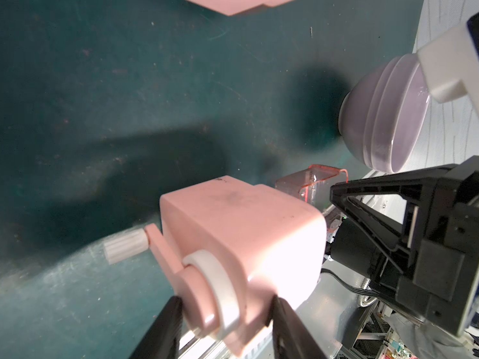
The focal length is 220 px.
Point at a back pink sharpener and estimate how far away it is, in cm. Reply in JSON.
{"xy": [238, 250], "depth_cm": 8.2}
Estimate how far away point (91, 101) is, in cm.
9.5
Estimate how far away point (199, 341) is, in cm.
19.2
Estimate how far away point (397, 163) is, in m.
0.26
